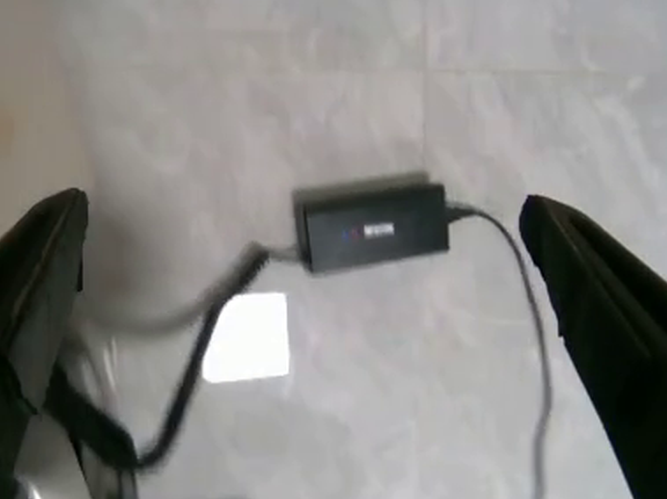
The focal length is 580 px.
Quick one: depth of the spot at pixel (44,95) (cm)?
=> It's roughly 66 centimeters from the lens.
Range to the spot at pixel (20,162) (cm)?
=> That's 67 centimeters.
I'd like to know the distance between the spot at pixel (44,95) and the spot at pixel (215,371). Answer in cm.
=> The distance is about 43 centimeters.
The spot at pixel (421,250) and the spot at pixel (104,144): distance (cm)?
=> ~45 centimeters
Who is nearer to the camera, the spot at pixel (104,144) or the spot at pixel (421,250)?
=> The spot at pixel (104,144) sits closer.
